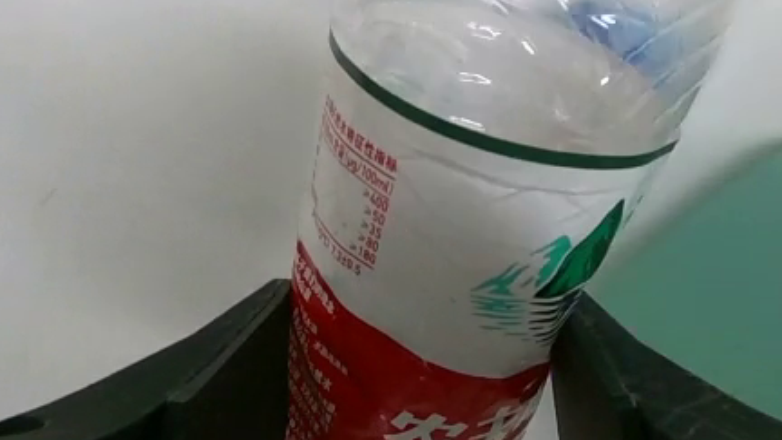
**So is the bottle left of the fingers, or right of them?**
right

